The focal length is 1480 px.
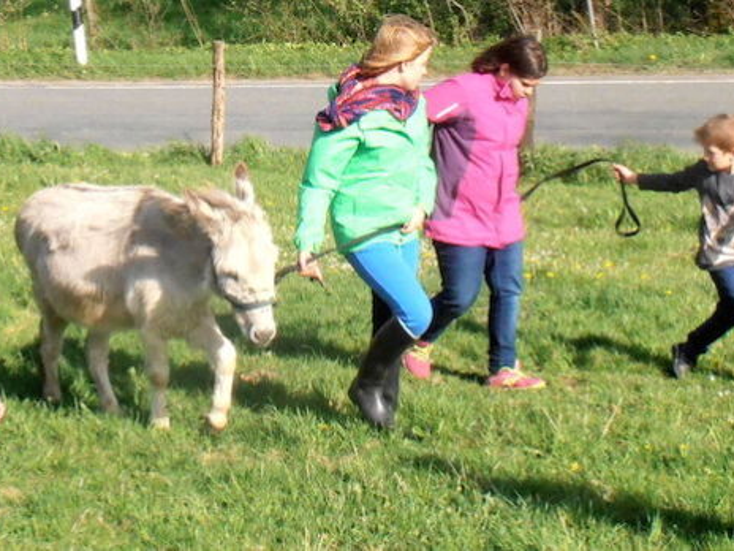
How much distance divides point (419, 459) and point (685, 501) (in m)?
1.16

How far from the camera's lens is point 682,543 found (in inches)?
216

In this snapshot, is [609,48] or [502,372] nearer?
[502,372]

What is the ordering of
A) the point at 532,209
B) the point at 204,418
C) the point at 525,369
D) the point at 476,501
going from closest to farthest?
the point at 476,501, the point at 204,418, the point at 525,369, the point at 532,209

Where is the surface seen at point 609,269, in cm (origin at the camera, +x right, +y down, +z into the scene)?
(174, -4, 1066)

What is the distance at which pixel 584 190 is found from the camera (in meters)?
14.0

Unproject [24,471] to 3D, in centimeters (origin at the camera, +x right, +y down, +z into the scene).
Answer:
(-149, 85, 642)

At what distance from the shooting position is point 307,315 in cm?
930

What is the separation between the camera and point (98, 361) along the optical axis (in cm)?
747

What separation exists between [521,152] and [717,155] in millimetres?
7182

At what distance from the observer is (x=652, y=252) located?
37.4 feet

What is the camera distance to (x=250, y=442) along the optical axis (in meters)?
6.76

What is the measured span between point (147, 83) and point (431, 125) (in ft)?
53.0

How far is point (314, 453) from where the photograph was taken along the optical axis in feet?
21.2

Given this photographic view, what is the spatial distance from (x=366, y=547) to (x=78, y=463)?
1.59 m

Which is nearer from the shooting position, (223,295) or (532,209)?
(223,295)

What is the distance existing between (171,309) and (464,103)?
1.78m

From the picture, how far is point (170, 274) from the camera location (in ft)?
22.6

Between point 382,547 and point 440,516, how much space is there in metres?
0.32

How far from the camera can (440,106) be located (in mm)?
7308

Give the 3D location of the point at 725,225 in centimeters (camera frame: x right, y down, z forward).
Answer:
(194, -27, 807)

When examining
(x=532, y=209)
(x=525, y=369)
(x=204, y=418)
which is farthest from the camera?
(x=532, y=209)

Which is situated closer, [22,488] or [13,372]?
[22,488]
